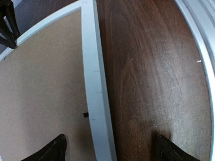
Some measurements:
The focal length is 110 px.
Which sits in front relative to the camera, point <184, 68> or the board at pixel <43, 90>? point <184, 68>
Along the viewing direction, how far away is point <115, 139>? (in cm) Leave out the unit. 10.9
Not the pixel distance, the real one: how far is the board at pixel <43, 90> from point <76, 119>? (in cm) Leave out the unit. 6.3
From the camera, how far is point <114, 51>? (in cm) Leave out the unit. 12.4
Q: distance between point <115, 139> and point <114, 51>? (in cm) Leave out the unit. 9.6
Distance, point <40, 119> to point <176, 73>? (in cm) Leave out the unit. 17.5
